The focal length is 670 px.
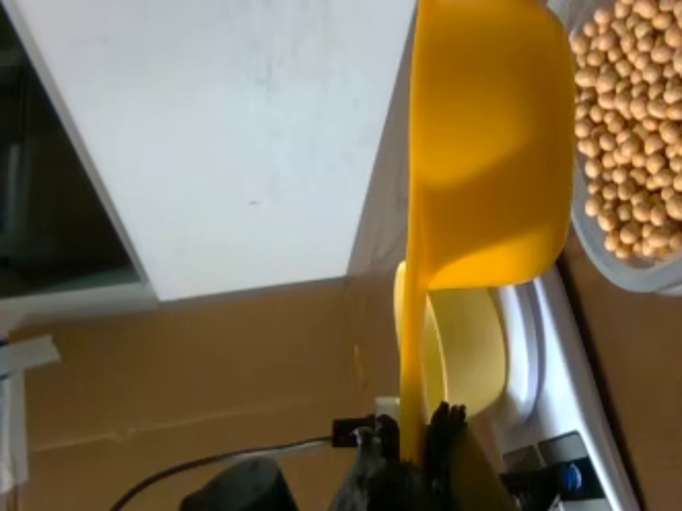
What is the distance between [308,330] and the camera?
1255 mm

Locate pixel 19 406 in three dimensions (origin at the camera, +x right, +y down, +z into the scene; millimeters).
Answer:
(-535, 253, 1173)

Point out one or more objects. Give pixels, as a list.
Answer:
- scoop [497, 137]

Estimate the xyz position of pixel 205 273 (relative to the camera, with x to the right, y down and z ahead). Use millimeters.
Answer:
(-230, 29, 1175)

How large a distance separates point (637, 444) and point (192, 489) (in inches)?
36.99

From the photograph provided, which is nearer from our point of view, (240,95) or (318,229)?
(240,95)

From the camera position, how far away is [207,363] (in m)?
1.216

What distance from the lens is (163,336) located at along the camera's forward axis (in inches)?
48.30

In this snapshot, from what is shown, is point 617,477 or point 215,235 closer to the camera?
point 617,477

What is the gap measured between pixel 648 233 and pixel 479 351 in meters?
0.211

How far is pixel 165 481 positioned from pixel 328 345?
354 mm

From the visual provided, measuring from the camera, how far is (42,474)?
1142 mm

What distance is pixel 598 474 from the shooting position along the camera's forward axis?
36.1 centimetres

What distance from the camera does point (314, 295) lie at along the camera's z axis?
4.202 ft

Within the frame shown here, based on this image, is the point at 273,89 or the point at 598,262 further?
the point at 273,89

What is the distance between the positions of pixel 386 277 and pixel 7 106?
88.5 cm

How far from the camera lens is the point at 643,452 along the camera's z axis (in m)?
0.345

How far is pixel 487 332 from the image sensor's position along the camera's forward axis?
41.3 centimetres
